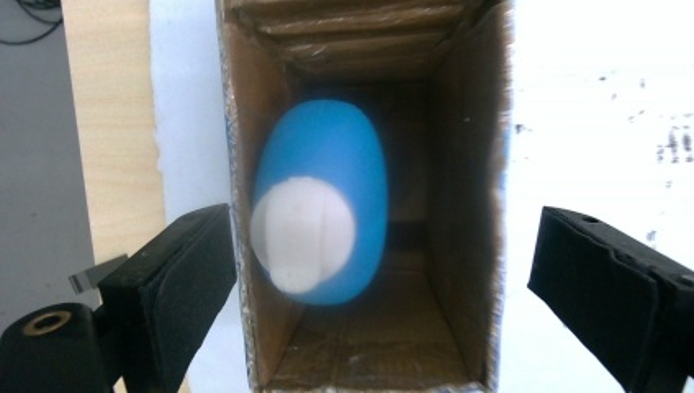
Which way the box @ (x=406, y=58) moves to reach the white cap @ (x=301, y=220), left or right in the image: left.
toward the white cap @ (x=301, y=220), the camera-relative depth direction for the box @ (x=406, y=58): closer
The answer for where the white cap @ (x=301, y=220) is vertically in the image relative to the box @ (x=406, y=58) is down.
